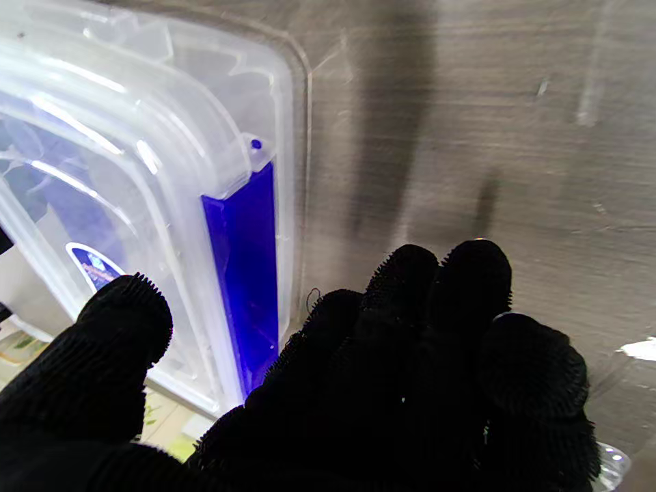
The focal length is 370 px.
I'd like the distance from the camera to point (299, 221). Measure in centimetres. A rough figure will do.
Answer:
Roughly 19 cm.
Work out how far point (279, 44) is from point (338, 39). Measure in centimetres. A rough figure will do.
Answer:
Around 2 cm, point to point.
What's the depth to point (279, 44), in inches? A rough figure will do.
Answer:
Around 5 in.
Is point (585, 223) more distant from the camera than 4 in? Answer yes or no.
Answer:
yes
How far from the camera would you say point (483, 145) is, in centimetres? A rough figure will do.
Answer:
About 13 cm from the camera.
